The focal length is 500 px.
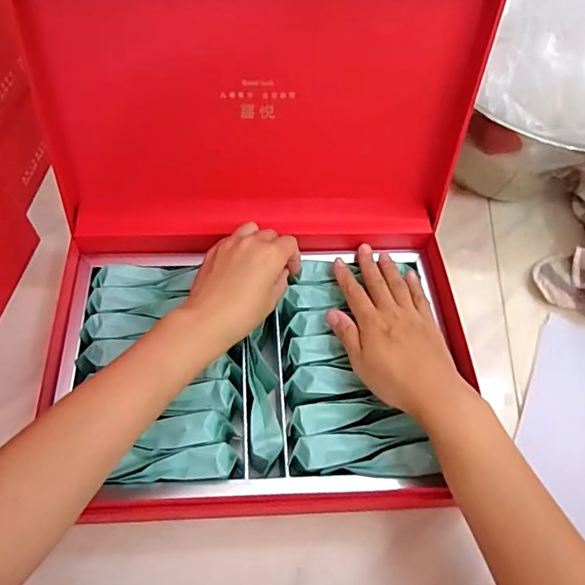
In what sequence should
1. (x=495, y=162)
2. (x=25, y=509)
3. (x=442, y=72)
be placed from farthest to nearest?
(x=495, y=162) → (x=442, y=72) → (x=25, y=509)

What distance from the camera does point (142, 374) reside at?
33.7cm

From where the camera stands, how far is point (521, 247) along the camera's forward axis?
1.944ft

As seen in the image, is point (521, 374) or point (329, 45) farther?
point (521, 374)

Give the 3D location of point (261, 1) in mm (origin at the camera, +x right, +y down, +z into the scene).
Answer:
(-29, -264, 433)

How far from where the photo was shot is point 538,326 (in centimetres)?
54.4

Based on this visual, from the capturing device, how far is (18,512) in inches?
10.90

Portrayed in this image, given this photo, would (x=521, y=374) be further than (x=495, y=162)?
No

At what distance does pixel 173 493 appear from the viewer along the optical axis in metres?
0.386

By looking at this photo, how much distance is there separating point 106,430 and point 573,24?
54.6cm

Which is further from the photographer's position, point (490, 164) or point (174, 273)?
point (490, 164)

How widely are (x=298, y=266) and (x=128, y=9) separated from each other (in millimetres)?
268

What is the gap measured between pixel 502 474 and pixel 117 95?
1.418 feet

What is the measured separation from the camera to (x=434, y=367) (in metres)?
0.384

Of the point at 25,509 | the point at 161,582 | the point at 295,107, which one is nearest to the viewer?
the point at 25,509

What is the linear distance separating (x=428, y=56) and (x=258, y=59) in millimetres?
157

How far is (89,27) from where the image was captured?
38.8cm

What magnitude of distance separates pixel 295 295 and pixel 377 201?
0.141 metres

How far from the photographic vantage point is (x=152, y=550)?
40.3cm

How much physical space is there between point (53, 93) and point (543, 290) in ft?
1.719

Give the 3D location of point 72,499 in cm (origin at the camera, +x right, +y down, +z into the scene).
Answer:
(-13.5, 12.6, 30.4)

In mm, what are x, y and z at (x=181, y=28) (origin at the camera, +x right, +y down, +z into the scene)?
(-102, -241, 433)

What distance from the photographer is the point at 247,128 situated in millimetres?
502
